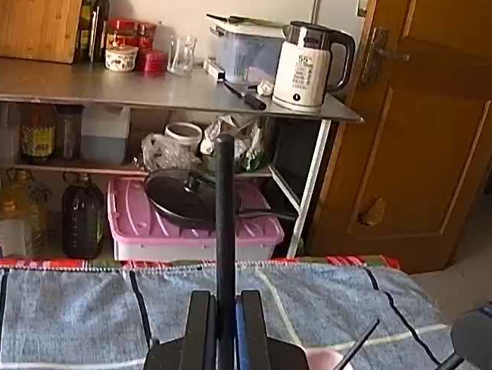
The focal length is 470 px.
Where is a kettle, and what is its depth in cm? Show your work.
Location: (303, 71)
Endpoints: (307, 109), (322, 26)
Size in the image = √((322 − 307)² + (109 − 26)²) = 84 px
Physical size ≈ 23.7 cm
Depth = focal length × physical size / size in the image = 470 × 23.7 / 84 = 132.6 cm
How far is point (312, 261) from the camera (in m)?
0.66
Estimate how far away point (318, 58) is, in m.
1.23
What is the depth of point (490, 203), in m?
2.84
